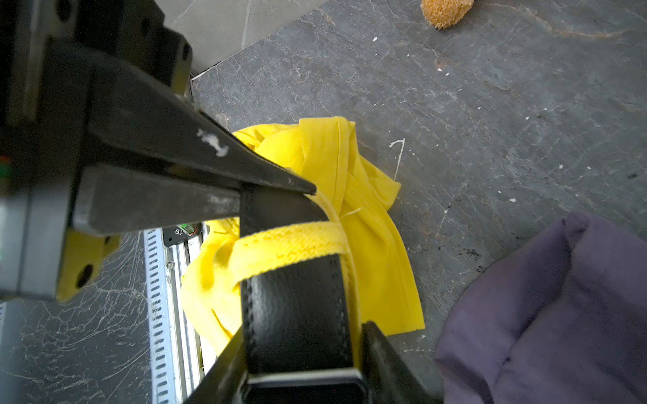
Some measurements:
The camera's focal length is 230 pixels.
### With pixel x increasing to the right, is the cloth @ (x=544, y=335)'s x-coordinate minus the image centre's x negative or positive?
Positive

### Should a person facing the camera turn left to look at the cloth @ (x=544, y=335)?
Yes

